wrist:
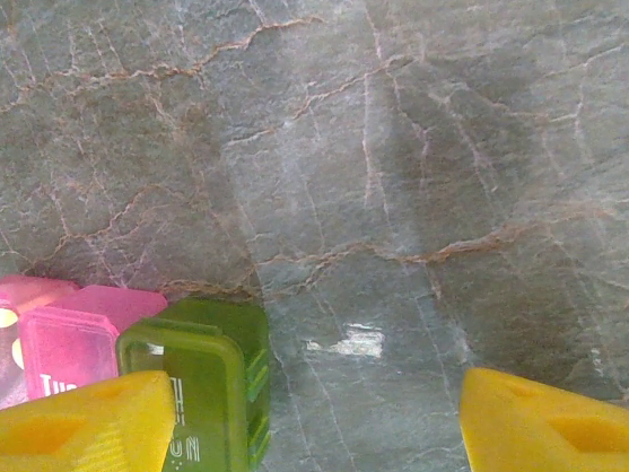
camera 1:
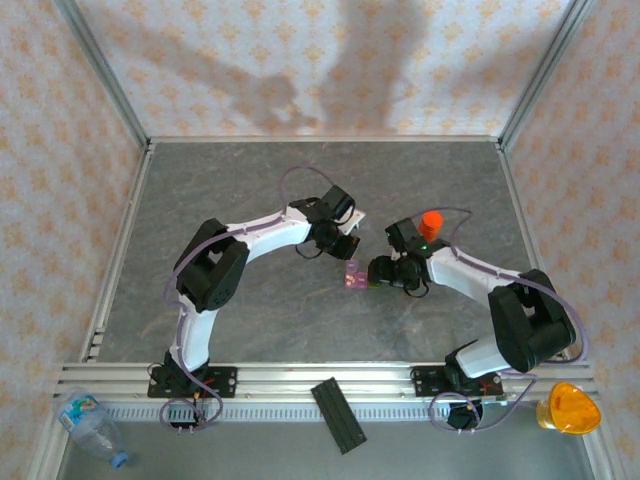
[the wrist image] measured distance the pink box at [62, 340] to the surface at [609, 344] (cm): 11.9
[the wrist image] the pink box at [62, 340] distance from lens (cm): 10.2
